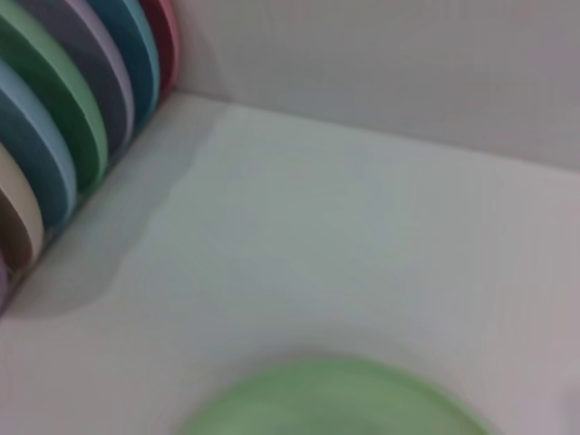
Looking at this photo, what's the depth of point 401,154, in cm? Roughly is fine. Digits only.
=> 44
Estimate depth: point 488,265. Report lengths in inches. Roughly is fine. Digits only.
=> 14
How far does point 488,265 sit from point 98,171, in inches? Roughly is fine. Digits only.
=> 11
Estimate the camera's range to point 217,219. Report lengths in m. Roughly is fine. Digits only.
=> 0.43
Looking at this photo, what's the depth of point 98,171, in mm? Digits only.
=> 389
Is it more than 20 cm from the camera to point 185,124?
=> yes
